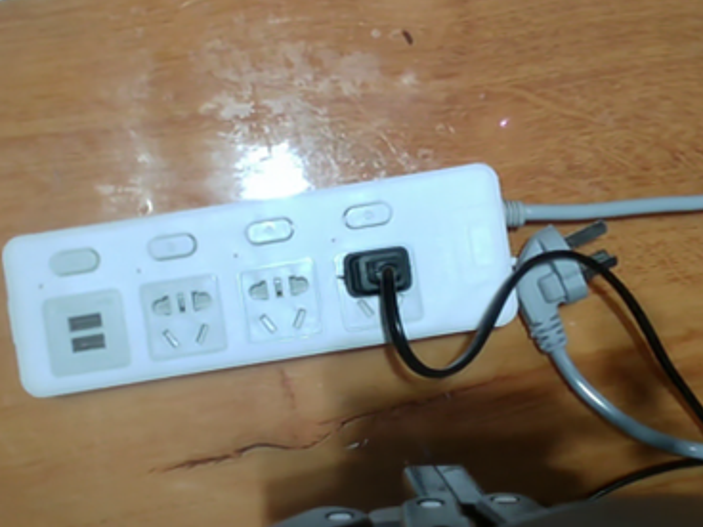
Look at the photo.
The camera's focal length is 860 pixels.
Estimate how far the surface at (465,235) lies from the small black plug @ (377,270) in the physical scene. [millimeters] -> 40 millimetres.
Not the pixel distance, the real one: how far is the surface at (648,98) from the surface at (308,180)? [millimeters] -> 158 millimetres.
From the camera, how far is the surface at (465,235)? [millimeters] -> 369 millimetres.
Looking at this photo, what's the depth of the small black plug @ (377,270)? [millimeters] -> 364 millimetres.
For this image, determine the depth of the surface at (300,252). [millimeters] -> 364 millimetres.
